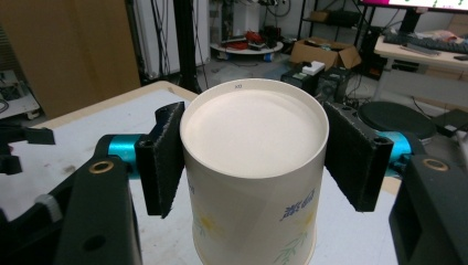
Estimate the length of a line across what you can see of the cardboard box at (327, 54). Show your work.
Physical span ≈ 70.6 cm
Edge pixels: (294, 48), (360, 61)
Apparent span = sqrt((360 - 294)^2 + (61 - 48)^2) = 67 px
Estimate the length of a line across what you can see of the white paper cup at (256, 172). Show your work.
Physical span ≈ 4.9 cm
Edge pixels: (187, 172), (321, 172)
Apparent span = 321 - 187 = 134 px
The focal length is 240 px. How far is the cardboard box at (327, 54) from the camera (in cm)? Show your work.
Distance = focal length * physical span / apparent span = 240 * 70.6 / 67 = 252.9 cm
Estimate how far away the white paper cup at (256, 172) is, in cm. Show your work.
Distance = focal length * physical span / apparent span = 240 * 4.9 / 134 = 8.8 cm
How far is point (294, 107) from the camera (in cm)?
9.6
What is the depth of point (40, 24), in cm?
146.6
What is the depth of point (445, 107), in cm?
201.6
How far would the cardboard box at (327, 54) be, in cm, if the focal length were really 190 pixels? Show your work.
Distance = focal length * physical span / apparent span = 190 * 70.6 / 67 = 200.2 cm
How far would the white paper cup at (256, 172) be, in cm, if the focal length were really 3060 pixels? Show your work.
Distance = focal length * physical span / apparent span = 3060 * 4.9 / 134 = 111.9 cm
